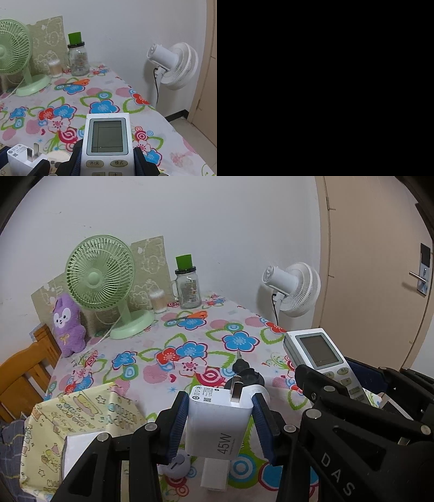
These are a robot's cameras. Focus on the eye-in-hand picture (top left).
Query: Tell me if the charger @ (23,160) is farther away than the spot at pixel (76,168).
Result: yes
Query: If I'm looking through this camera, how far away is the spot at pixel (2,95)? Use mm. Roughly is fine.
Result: 537 millimeters
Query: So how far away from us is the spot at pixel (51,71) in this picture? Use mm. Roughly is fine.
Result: 601 millimeters
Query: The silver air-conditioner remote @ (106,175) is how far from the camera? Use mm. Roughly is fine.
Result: 86 millimeters
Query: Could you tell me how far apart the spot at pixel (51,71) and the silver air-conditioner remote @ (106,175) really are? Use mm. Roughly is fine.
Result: 594 millimeters
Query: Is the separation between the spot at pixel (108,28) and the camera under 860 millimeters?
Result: yes
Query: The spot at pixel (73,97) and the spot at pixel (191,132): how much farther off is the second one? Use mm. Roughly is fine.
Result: 699 millimeters
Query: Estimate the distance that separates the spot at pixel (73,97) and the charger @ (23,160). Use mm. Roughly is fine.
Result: 331 millimeters
